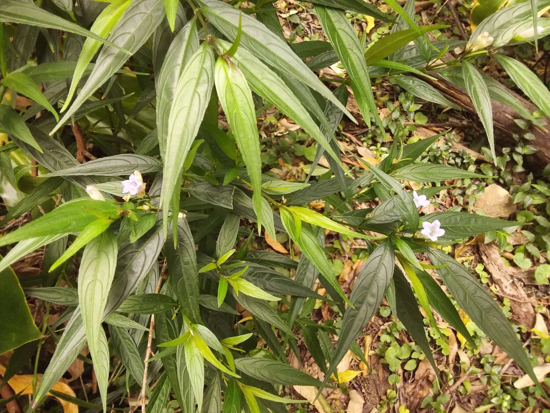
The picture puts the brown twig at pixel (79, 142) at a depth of 0.431 meters.
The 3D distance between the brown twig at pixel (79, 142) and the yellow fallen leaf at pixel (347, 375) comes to 0.509 meters.
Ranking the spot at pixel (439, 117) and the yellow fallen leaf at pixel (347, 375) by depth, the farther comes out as the spot at pixel (439, 117).
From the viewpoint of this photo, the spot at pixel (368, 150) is 0.756 meters away.
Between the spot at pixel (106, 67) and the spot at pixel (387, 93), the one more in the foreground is the spot at pixel (106, 67).
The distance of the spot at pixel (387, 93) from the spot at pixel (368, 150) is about 0.137 meters.
